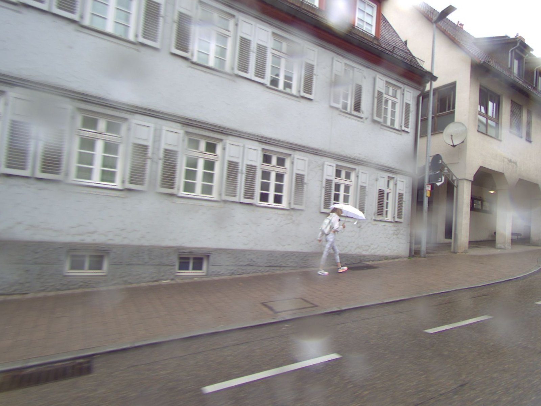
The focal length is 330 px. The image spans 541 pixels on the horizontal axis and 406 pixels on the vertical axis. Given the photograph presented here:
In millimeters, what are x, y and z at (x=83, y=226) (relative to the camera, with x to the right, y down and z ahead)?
(-3584, 439, 6615)

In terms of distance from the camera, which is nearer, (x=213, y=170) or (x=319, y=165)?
(x=213, y=170)

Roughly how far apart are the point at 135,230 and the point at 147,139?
1.82 metres

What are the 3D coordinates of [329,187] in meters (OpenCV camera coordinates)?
(1.68, -0.42, 9.38)

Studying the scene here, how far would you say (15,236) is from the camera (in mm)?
6095

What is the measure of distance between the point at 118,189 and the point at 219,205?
2.14m

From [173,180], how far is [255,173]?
6.48 ft

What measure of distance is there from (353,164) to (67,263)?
7.55 m

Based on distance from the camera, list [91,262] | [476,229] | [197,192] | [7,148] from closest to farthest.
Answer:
[7,148], [91,262], [197,192], [476,229]

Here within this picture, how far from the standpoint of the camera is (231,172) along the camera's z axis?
802 cm

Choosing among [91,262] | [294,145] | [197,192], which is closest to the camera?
[91,262]

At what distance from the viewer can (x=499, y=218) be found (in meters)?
14.6

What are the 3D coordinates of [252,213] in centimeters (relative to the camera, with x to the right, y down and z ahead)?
(-45, 25, 831)

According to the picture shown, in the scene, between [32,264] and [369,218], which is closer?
[32,264]

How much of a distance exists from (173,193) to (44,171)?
2298mm

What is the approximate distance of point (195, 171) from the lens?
7768mm

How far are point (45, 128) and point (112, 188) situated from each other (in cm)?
150

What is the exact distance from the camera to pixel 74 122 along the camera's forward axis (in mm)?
6651

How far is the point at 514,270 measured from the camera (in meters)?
8.65

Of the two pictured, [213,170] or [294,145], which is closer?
[213,170]

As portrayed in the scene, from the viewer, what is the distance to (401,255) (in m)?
10.6

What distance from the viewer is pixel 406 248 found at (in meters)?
11.0

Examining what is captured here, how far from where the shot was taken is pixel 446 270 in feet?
27.8
